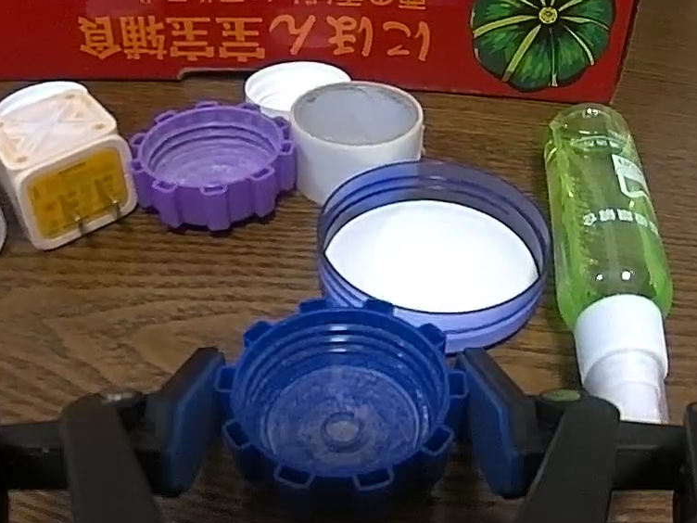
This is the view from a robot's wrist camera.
Input: In the wrist camera image, does the green spray bottle need to be moved right or left to be at the wide blue lid?
Output: Left.
Input: camera-relative depth of the dark blue ridged cap near (335, 400) versus the open red cardboard box near (284, 15): closer or farther?
Output: Closer.
Input: The cream plug adapter is the target. Which way does the open red cardboard box near (284, 15) have to move in the image to reach it, right or left?
Output: Left.
Input: Pick the dark blue ridged cap near (335, 400) as your reference: is the purple cap near (214, 168) to the left or to the right in the frame?
Output: Left.
Input: Down or up in the picture: which way must the wide blue lid go to end up at the dark blue ridged cap near (335, 400)?
Output: Down.
Input: Imagine the robot picked up the dark blue ridged cap near (335, 400) and placed it at the purple cap near (214, 168). Would it have moved the object closer to the camera or farther from the camera?
Output: Farther.
Input: Is the purple cap near (214, 168) too wide to fit between gripper fingers that open to 1 inch? Write 1 for yes and 0 for no.
Output: 1
